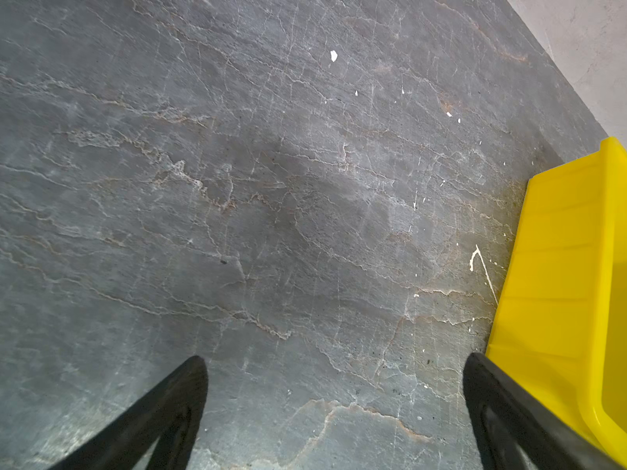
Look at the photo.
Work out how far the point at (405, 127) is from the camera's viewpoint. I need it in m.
0.227 metres
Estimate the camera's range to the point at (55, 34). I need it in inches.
5.9 inches
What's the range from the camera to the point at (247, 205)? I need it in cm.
16.7 centimetres
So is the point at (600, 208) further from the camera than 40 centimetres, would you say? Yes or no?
no
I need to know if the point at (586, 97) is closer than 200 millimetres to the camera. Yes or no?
no
